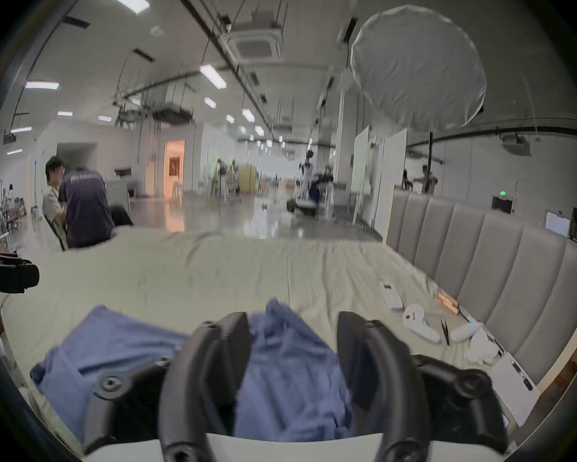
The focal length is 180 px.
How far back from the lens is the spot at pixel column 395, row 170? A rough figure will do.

Relative to the camera, the spot at pixel column 395, row 170 sits at a depth of 242 cm.

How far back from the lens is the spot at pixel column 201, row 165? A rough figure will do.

Relative to the camera, the spot at pixel column 201, row 165 sits at a depth of 618 cm.

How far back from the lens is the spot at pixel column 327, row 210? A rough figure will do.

Relative to the camera, the spot at pixel column 327, row 210 sits at a depth of 441 cm.

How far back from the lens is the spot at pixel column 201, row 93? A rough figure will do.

Relative to the camera, the spot at pixel column 201, row 93 sits at a depth of 522 cm.

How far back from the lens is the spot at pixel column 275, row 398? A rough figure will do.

Relative to the camera, the spot at pixel column 275, row 398 sits at a depth of 23 cm.

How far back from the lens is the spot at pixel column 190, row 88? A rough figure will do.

Relative to the camera, the spot at pixel column 190, row 88 sits at a depth of 478 cm.

